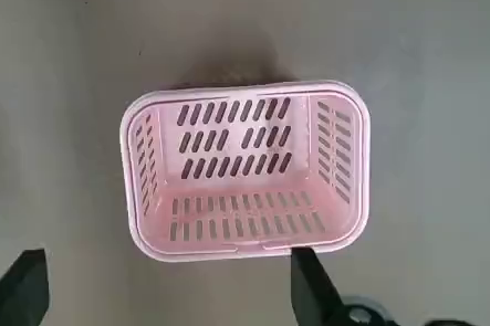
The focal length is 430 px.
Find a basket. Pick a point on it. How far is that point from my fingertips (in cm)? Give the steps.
Where the fingertips would meet: pixel (172, 251), depth ≈ 15.6 cm
Basket: pixel (245, 171), depth ≈ 62.7 cm
Ahead = object depth - fingertip depth = 62.7 - 15.6 = 47.1 cm
Right of the fingertips ≈ 8.0 cm
Down from the fingertips ≈ 4.8 cm
Total distance = √(ahead² + right² + down²) = √(47.1² + 8.0² + 4.8²) = 48.0 cm
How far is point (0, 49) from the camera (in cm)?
59.6
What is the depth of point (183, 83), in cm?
60.4
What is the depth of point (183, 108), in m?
0.61
